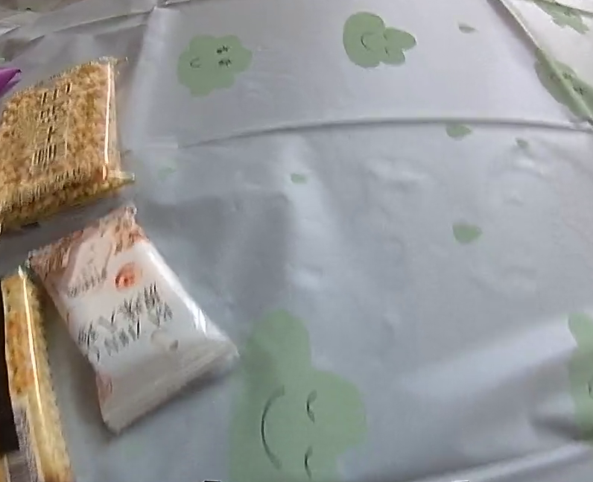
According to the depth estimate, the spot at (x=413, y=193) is 19.3 cm from the camera.
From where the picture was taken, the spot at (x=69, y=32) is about 30.5 cm away.
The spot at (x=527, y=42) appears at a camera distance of 27.3 cm.
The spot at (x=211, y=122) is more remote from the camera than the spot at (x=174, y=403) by 8.2 cm.
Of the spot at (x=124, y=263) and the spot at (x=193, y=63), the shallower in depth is the spot at (x=124, y=263).
